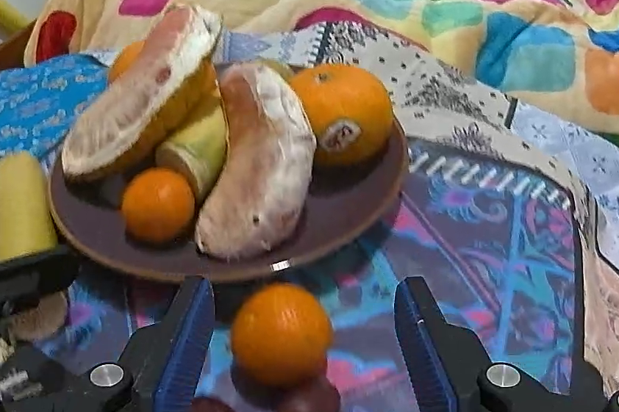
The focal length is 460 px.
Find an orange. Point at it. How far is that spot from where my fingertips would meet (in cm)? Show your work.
Where the fingertips would meet: pixel (304, 305), depth ~ 12.9 cm
Orange: pixel (283, 333), depth ~ 14.5 cm
Ahead = object depth - fingertip depth = 14.5 - 12.9 = 1.6 cm
Right of the fingertips ~ -0.7 cm
Down from the fingertips ~ 1.5 cm
Total distance = sqrt(ahead**2 + right**2 + down**2) = sqrt(1.6**2 + (-0.7)**2 + 1.5**2) = 2.3 cm
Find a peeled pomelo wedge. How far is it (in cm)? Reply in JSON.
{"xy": [168, 78], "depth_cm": 20.8}
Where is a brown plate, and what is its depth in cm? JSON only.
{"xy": [344, 200], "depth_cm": 22.0}
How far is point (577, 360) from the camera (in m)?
0.155
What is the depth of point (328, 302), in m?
0.188
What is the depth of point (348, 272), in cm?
20.0
